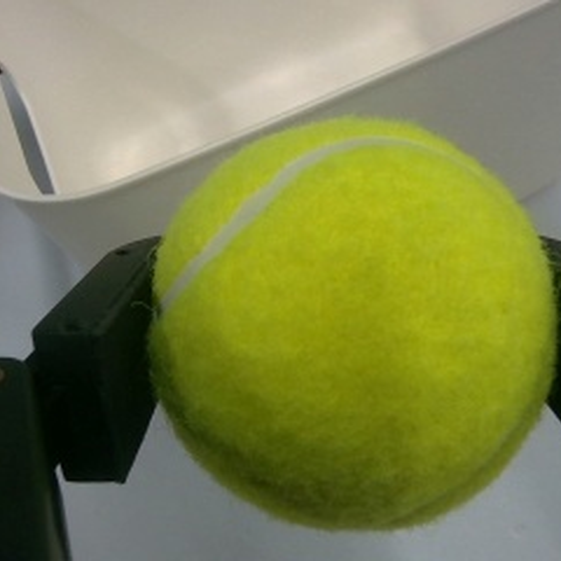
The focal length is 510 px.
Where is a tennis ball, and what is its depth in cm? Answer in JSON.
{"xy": [354, 319], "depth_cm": 7.0}
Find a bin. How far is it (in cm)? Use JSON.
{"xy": [258, 80], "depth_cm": 32.8}
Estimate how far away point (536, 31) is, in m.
0.15
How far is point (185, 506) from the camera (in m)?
0.23
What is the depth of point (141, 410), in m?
0.08
